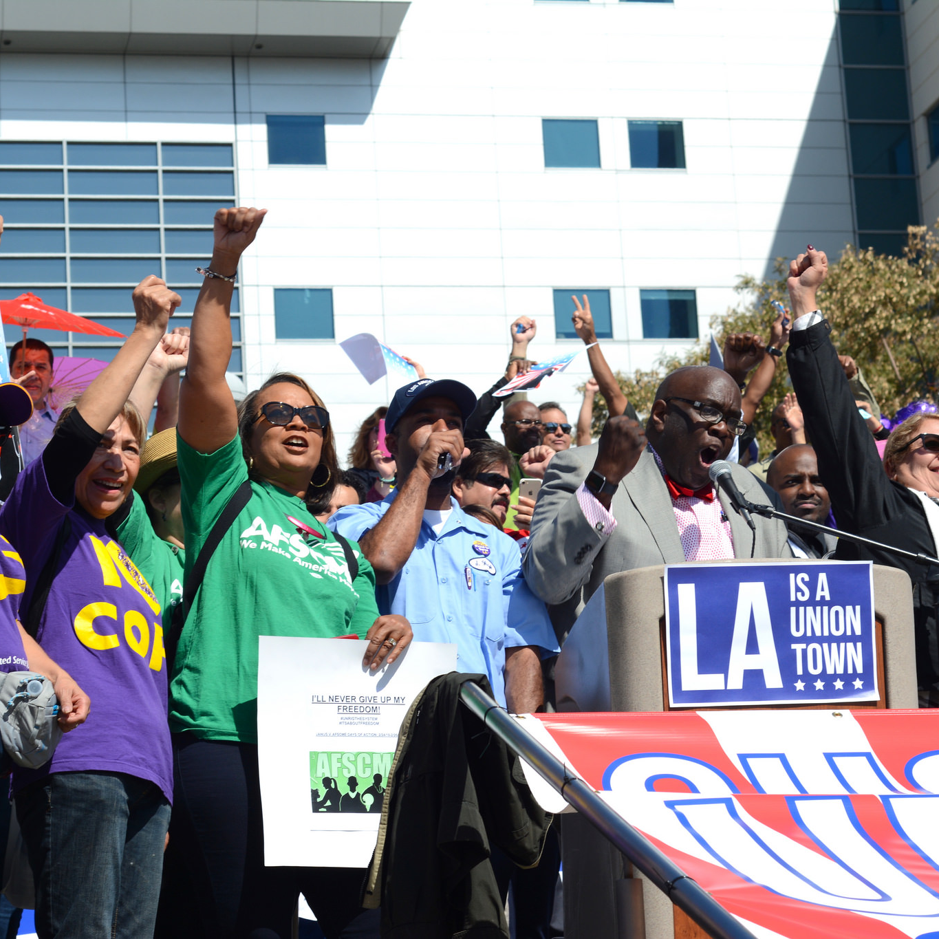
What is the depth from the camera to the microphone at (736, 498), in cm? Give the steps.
Edges: (713, 462), (754, 529)
True span across the view ≈ 22.9 cm
Span in pixels = √((754 - 713)² + (529 - 462)²) = 79 px
Focal length ≈ 1480 px
Depth = focal length × true span / span in pixels = 1480 × 22.9 / 79 = 429.0 cm
